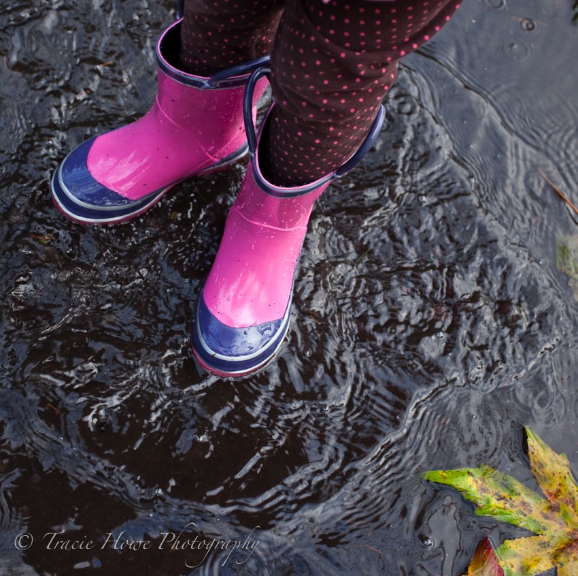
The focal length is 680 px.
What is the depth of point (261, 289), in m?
0.502
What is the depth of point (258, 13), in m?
0.426
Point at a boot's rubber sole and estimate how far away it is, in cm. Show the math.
Location: (127, 207)
Edges: (59, 210), (245, 154)
Size in the image = sqrt((245 - 59)^2 + (210 - 154)^2) = 194 px
True size: about 15.2 cm
Distance from the camera = focal length * true size / size in the image = 680 * 15.2 / 194 = 53.3 cm
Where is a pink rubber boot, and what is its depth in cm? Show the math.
Location: (256, 262)
Edges: (221, 374), (267, 71)
Size in the image = sqrt((267 - 221)^2 + (374 - 71)^2) = 306 px
True size: about 22.3 cm
Distance from the camera = focal length * true size / size in the image = 680 * 22.3 / 306 = 49.6 cm
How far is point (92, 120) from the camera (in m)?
0.589
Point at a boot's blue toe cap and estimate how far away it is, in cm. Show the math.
Location: (92, 192)
Edges: (55, 173), (135, 214)
Size in the image = sqrt((135 - 55)^2 + (214 - 173)^2) = 90 px
True size: about 6.9 cm
Distance from the camera = focal length * true size / size in the image = 680 * 6.9 / 90 = 52.1 cm
